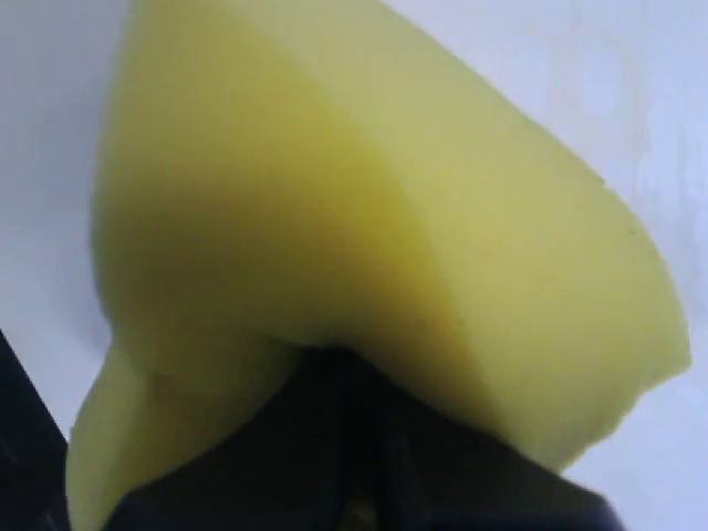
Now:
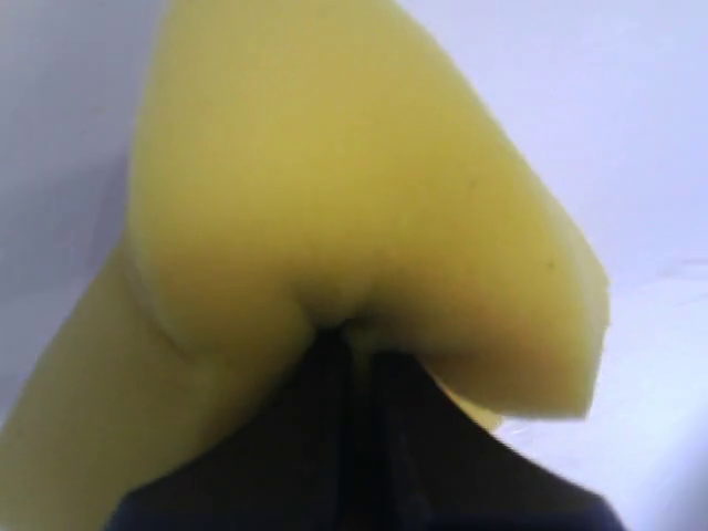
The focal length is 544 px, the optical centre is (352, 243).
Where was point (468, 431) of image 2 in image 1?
on the gripper
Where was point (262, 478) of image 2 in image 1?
on the gripper
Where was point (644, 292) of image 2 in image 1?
out of view
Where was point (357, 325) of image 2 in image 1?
moved
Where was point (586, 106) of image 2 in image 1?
out of view
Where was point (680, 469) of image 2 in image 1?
out of view
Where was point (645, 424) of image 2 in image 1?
out of view
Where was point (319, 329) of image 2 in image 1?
moved
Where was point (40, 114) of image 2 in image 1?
out of view
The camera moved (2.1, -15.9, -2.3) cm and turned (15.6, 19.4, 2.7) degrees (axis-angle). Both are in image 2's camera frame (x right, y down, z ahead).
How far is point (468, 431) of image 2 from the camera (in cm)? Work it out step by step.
In image 1: it moves with the camera, so can't triangulate
Estimated depth: about 7.5 cm
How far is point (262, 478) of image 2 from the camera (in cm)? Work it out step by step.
In image 1: it moves with the camera, so can't triangulate
Estimated depth: about 6.0 cm
